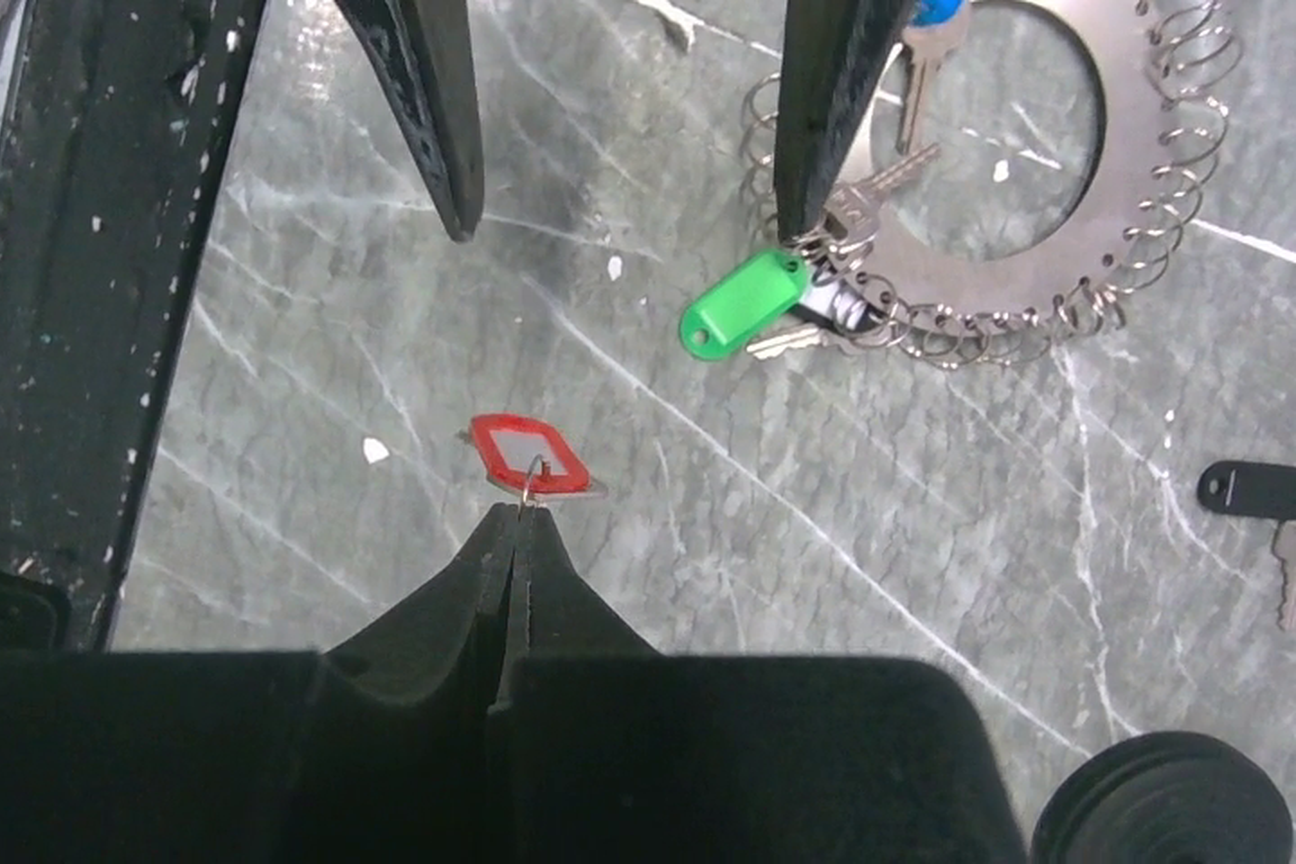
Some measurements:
What is the real-world size of the green-tagged key at its longest? No need to be exact.
49mm

What's the minimum gripper opening that fits around the green-tagged key? No need to be exact.
23mm

